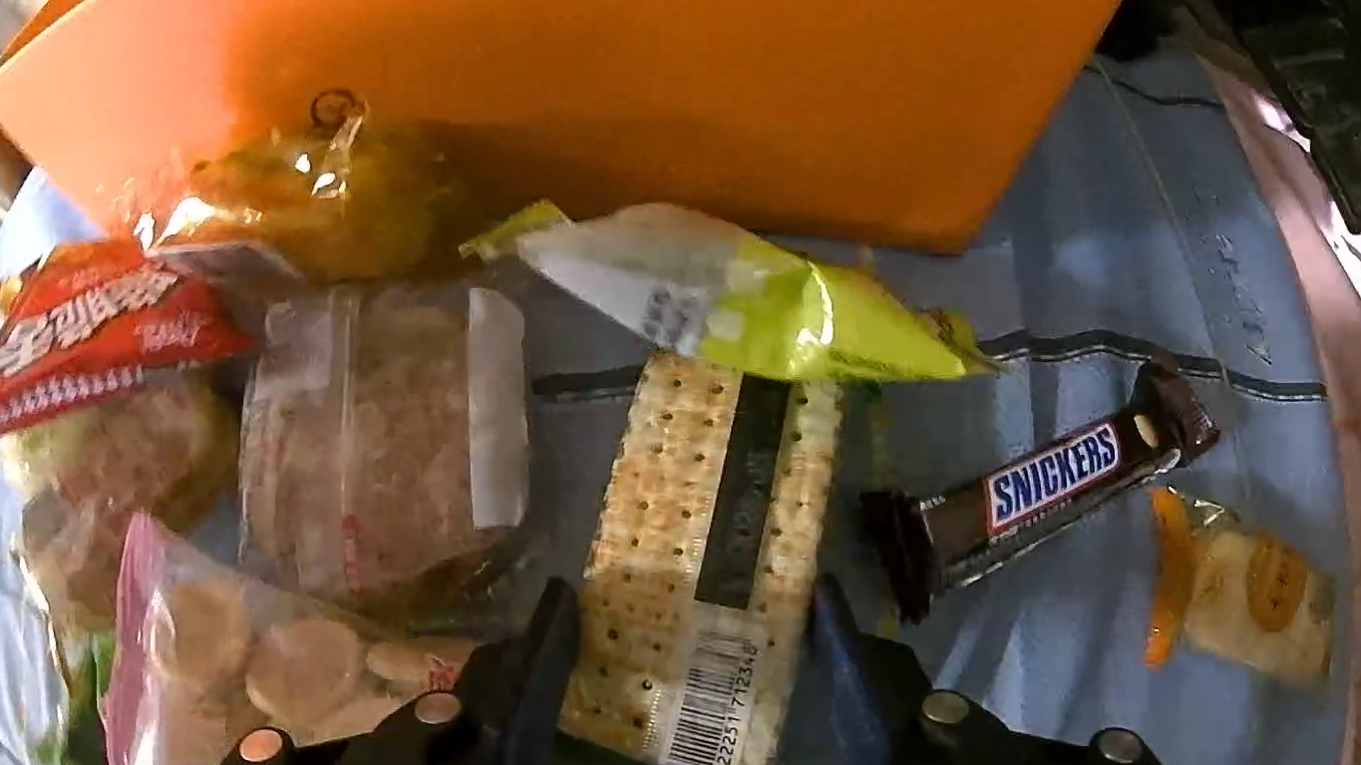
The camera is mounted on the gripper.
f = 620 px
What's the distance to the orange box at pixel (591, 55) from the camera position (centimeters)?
11.0cm
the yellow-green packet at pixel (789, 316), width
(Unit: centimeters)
2.4cm
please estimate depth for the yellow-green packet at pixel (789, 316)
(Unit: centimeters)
10.3cm
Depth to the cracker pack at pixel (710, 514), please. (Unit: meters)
0.118m
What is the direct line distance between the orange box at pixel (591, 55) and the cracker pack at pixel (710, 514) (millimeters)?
98mm
